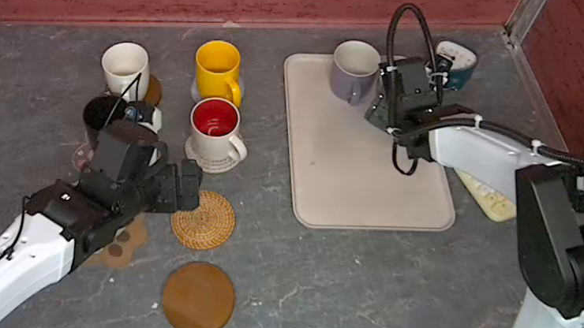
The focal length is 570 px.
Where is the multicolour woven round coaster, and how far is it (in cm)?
(226, 165), 101.9 cm
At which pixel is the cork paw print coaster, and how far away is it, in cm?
(129, 238), 92.9 cm
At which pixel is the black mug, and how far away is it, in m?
(99, 111), 0.951 m
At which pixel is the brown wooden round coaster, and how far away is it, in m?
(198, 298), 0.874 m
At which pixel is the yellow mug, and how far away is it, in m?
(216, 61), 1.082 m
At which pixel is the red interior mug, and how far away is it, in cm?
(215, 121), 103.7 cm
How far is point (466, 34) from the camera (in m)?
1.226
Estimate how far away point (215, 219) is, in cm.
95.4
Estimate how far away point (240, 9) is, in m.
1.240
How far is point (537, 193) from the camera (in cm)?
51.3
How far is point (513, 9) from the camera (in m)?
1.238
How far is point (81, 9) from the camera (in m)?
1.246
